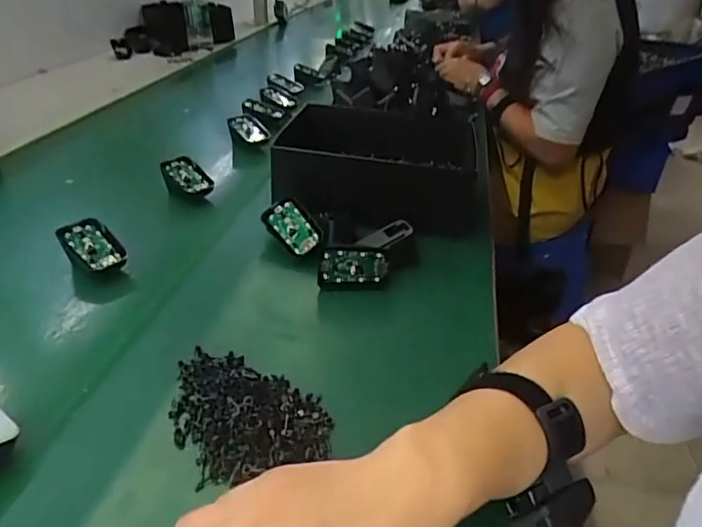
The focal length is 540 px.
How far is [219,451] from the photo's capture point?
0.36 metres

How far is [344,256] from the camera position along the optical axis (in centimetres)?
51.9

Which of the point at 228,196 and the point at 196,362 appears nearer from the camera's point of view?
the point at 196,362

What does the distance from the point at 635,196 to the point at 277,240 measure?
1228 mm

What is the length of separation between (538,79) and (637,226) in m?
0.82

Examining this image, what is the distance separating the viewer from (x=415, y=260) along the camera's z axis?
0.56m

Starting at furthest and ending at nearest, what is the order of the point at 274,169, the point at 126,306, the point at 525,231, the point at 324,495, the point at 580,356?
the point at 525,231
the point at 274,169
the point at 126,306
the point at 580,356
the point at 324,495

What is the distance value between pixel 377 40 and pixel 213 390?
49.56 inches

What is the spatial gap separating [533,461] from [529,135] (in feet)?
2.74

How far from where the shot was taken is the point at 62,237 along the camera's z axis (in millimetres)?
532

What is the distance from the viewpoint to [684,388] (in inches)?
11.67

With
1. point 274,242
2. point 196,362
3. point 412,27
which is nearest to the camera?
point 196,362

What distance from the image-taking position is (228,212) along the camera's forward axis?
0.71 metres

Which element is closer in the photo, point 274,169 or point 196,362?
point 196,362

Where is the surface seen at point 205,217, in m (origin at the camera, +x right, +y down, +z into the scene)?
(-0.185, -0.058, 0.690)

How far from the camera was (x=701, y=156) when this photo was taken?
217.3 cm

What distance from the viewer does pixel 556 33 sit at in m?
0.86

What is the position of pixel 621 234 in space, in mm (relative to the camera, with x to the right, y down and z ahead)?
(765, -82, 1537)

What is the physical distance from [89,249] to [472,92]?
74.2 cm

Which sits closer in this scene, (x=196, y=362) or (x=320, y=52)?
(x=196, y=362)

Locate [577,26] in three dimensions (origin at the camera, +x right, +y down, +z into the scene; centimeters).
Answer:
(35.4, -36.9, 84.9)

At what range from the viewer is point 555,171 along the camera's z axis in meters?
0.98

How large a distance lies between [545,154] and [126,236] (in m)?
0.78
